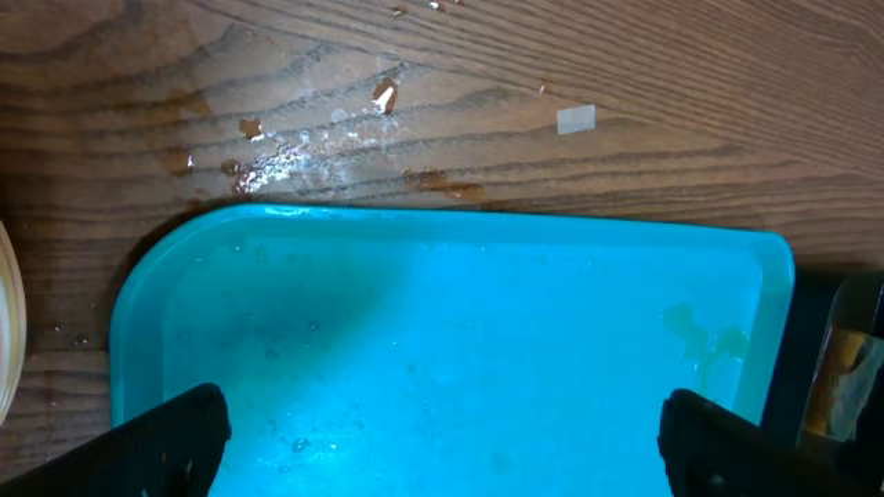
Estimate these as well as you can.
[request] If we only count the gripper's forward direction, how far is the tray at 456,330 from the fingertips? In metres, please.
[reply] 0.112 m.
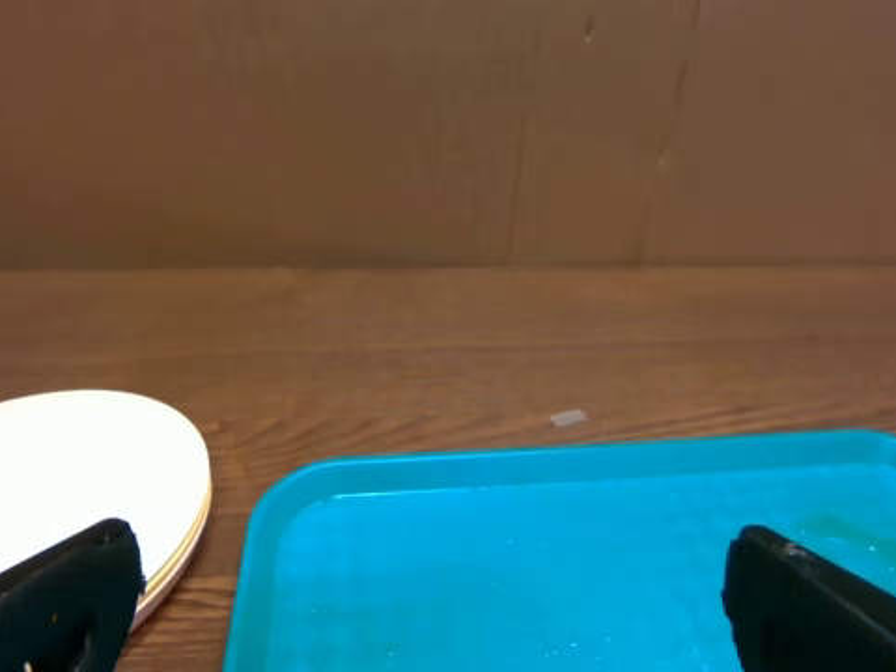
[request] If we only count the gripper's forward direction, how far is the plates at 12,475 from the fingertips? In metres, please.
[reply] 0.189 m.
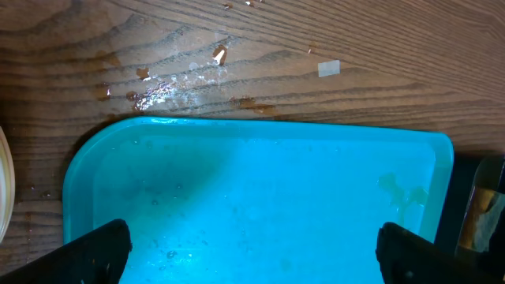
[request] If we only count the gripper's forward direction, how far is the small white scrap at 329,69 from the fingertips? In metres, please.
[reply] 0.169 m.
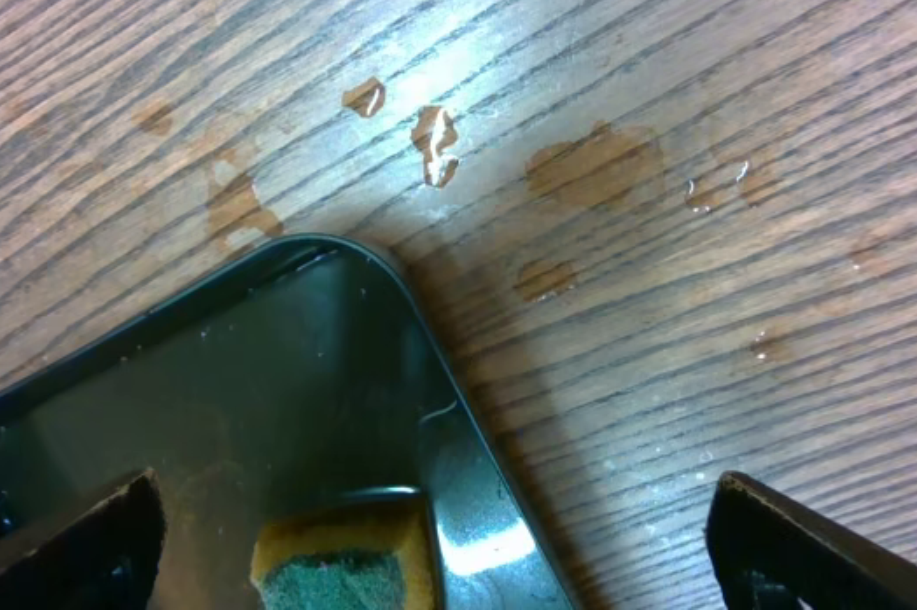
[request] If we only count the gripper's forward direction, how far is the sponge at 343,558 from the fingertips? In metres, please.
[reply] 0.043 m.
